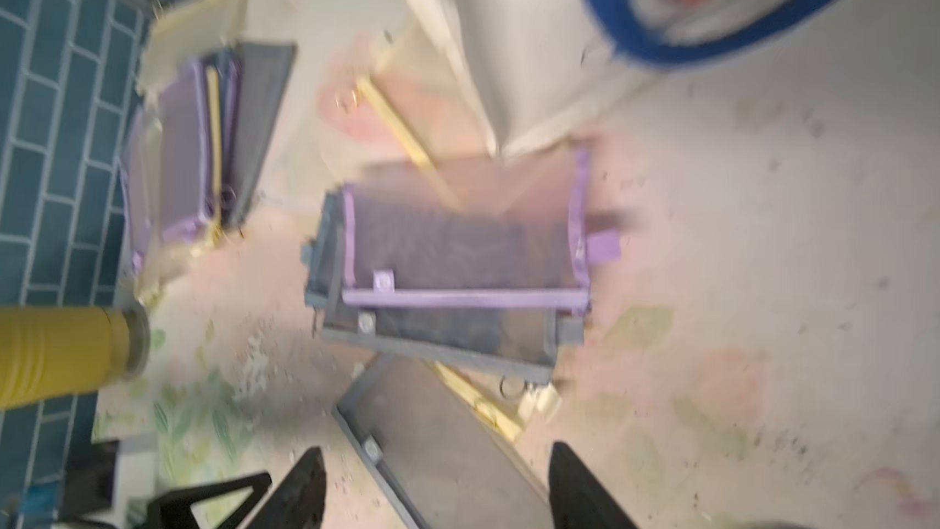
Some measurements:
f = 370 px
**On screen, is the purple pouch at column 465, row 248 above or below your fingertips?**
The purple pouch at column 465, row 248 appears above the fingertips in the photo.

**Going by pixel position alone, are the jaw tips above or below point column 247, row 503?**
In the image, the jaw tips are above point column 247, row 503.

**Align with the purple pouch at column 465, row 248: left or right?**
Going by the photo, right.

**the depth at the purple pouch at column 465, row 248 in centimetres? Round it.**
Maybe 35 cm.

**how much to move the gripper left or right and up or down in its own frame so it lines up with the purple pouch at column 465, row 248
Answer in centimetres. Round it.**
It's 4 cm right and 7 cm down.

